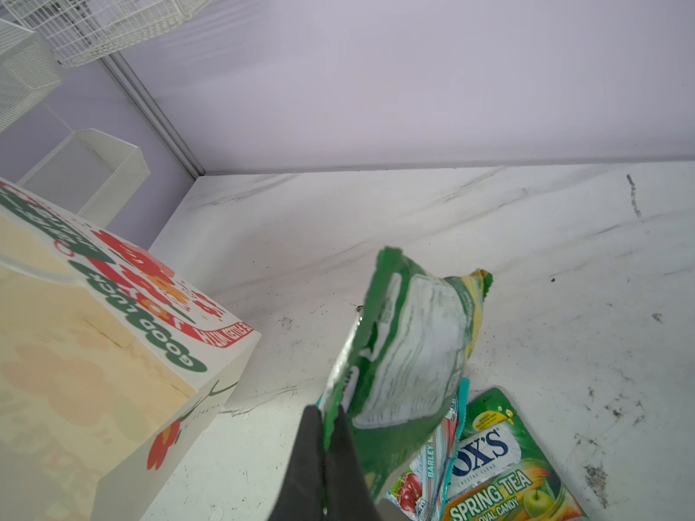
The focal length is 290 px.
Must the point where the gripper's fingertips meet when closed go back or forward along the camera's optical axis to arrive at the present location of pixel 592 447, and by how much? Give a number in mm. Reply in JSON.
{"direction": "forward", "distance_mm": 196}

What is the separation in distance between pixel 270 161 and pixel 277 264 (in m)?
0.28

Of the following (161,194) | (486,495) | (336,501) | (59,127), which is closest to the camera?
(336,501)

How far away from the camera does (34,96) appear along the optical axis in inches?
13.95

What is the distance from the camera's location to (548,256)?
1.303 feet

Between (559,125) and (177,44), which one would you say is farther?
(177,44)

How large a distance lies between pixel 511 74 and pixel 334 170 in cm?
32.5

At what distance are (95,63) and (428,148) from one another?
668 mm

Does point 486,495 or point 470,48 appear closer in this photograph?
point 486,495

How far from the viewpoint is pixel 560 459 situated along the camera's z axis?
29.2 centimetres

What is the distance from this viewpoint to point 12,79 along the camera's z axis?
0.32m

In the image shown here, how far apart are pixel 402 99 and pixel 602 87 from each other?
0.820ft

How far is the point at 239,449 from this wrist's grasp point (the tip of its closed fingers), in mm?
335

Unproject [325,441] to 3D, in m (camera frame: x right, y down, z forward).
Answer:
(-0.006, 0.044, 0.077)

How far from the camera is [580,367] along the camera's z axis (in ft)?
1.07

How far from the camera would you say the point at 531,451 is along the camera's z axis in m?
0.29

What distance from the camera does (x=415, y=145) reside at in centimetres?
53.1

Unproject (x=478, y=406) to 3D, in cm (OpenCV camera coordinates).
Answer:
(13.3, 14.0, 31.9)

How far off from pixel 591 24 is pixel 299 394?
1.752ft

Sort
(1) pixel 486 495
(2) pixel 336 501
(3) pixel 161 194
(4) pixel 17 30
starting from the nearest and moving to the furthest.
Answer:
(2) pixel 336 501 < (1) pixel 486 495 < (4) pixel 17 30 < (3) pixel 161 194

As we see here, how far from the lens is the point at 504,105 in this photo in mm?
444

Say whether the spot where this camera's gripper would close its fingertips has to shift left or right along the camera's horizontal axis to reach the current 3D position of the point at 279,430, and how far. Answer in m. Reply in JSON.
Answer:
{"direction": "left", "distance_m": 0.075}

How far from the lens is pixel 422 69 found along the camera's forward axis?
429mm

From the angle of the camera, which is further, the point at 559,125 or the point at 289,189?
the point at 289,189

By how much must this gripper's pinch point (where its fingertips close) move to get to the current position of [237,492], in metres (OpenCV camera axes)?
(-0.117, 0.202, 0.237)

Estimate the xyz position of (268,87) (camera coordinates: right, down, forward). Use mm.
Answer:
(-147, -296, 515)

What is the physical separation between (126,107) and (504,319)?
0.80 m
